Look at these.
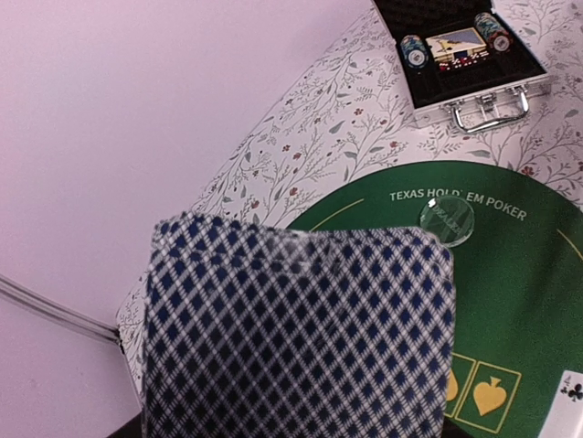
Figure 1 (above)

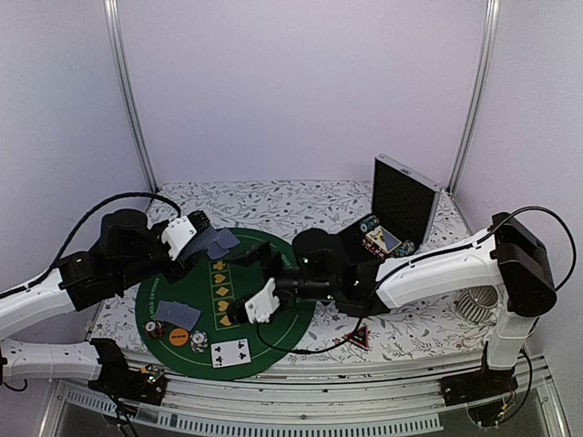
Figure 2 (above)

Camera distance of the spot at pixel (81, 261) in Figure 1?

The spot at pixel (81, 261) in Figure 1 sits about 52.2 cm away.

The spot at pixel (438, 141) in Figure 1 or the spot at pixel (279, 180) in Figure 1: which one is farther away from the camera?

the spot at pixel (279, 180) in Figure 1

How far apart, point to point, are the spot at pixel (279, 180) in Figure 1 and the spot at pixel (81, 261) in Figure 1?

Somewhere around 42.5 cm.

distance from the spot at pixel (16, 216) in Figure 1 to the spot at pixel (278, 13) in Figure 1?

I get 65.7 cm.

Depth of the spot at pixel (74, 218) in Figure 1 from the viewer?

About 48.6 cm from the camera.

